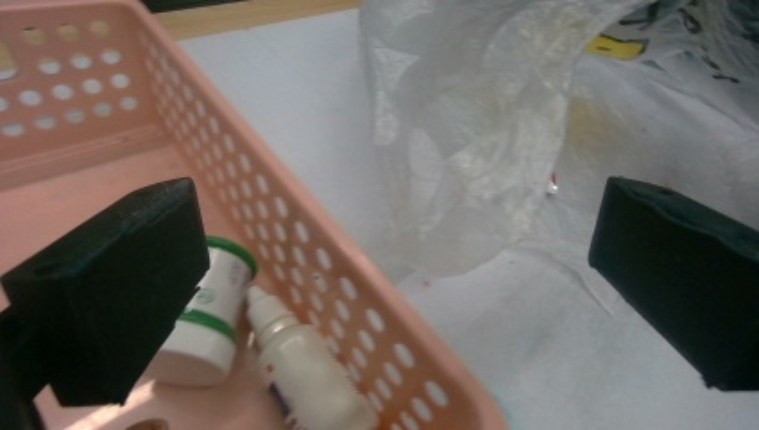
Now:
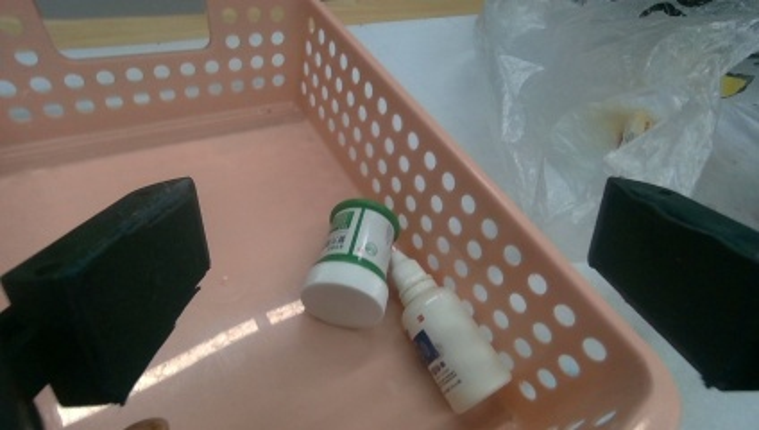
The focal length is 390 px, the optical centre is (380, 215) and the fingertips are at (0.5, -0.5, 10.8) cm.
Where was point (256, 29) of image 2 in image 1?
[78, 49]
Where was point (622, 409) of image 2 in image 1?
out of view
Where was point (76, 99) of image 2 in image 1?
out of view
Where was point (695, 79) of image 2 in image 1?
[549, 59]
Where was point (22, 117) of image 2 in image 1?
out of view
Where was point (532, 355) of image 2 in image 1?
[391, 397]
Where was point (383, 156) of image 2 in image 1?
[231, 182]
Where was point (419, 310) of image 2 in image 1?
[270, 358]
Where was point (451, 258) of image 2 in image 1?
[307, 291]
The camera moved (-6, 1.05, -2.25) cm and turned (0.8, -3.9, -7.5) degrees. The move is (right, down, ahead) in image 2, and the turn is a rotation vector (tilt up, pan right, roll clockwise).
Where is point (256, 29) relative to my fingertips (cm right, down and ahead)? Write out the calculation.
Match in image 1: (78, 49)
Lens distortion: small
With the camera's turn undone = (78, 49) rotated by (-0.8, 3.9, 7.5) degrees = (142, 29)
Shift in x = 142 - 256 = -114 px
Pixels from centre = 142 - 380 = -238 px
Depth = (focal length * move right - pixels from centre * move ahead) / shift = (390 * (-6) - (-238) * (-2.25)) / (-114) = (-2340 - 535.5) / (-114) = -2875.5 / (-114) = 25.2 cm
Right of the camera = (x - centre x) * depth / focal length = (256 - 380) * 25.2 / 390 = -8.0 cm
Down from the camera = (y - centre y) * depth / focal length = (29 - 215) * 25.2 / 390 = -12.0 cm
From the fingertips = (right, down, depth) - fingertips = (-8.0, -12.0, 25.2) - (0.5, -0.5, 10.8) = (-8.5, -11.5, 14.4) cm
Between the fingers? no
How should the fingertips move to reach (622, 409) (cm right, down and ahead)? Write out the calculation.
Match in image 1: out of view, so can't triangulate
Estimated depth ~ 12.3 cm
Right of the camera = (x - centre x) * depth / focal length = (622 - 380) * 12.3 / 390 = 7.6 cm
Down from the camera = (y - centre y) * depth / focal length = (409 - 215) * 12.3 / 390 = 6.1 cm
From the fingertips = (right, down, depth) - fingertips = (7.6, 6.1, 12.3) - (0.5, -0.5, 10.8) = (7.1, 6.6, 1.5) cm
Between the fingers? no
